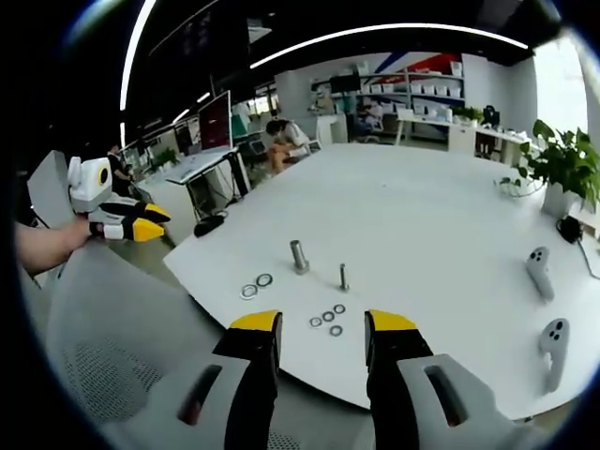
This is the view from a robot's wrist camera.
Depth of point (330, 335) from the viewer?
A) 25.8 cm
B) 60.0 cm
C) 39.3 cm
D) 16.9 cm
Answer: A) 25.8 cm
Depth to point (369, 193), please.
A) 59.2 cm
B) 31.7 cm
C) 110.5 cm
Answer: A) 59.2 cm
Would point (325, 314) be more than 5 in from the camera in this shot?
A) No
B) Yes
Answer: B) Yes
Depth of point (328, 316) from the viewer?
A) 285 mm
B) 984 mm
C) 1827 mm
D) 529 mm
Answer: A) 285 mm
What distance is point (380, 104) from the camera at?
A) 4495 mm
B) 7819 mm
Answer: A) 4495 mm
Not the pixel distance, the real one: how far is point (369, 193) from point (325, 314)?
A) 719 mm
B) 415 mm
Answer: B) 415 mm
